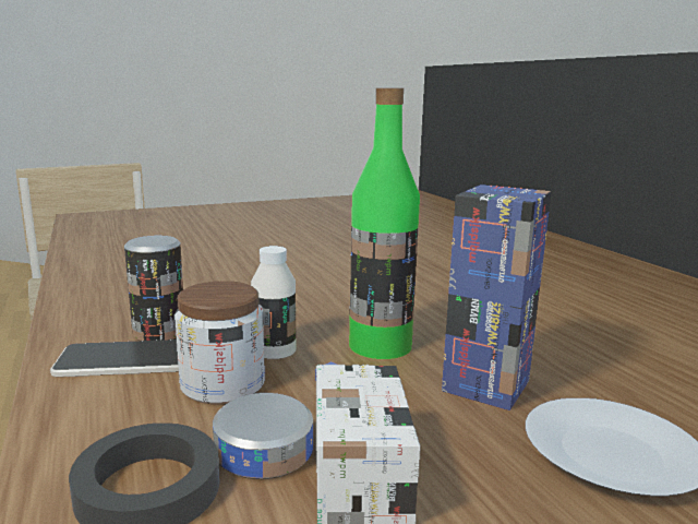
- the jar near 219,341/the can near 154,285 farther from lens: The can
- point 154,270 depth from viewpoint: 68 centimetres
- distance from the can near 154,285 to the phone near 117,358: 9 centimetres
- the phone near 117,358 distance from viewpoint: 65 centimetres
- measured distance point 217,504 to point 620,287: 75 centimetres
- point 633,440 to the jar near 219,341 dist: 38 centimetres
